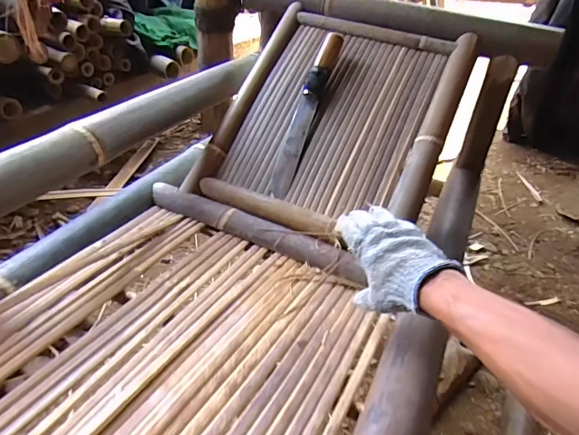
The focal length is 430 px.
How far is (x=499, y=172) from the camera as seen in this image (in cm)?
163.7

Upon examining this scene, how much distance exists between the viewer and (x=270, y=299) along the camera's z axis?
0.590 m

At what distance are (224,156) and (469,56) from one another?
0.485m

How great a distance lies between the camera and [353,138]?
0.765 m

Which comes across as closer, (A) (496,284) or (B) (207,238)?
(B) (207,238)

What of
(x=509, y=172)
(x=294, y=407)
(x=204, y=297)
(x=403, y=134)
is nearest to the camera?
(x=294, y=407)

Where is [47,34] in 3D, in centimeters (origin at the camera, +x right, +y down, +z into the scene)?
(-64.0, -48.4, 113.2)

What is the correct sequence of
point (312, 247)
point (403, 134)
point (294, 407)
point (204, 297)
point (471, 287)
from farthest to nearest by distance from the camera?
point (403, 134) > point (312, 247) > point (204, 297) > point (294, 407) > point (471, 287)

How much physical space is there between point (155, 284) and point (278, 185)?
271 mm

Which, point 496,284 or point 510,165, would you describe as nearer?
point 496,284

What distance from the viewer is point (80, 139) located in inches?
23.12

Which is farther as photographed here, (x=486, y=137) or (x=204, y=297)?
(x=486, y=137)

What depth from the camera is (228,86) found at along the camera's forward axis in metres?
0.834

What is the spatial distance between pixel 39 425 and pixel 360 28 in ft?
2.696

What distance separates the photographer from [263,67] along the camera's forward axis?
87.0cm

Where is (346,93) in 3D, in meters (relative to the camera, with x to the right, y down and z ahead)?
(0.108, -0.232, 0.806)

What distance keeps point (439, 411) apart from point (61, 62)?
1273mm

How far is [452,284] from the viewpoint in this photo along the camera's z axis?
428mm

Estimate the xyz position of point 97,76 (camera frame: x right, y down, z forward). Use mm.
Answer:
(-611, -447, 1361)

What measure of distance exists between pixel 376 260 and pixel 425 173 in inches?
10.51

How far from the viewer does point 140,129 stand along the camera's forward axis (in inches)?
27.07

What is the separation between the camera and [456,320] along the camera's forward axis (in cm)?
39.6

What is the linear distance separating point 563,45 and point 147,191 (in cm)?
160.6
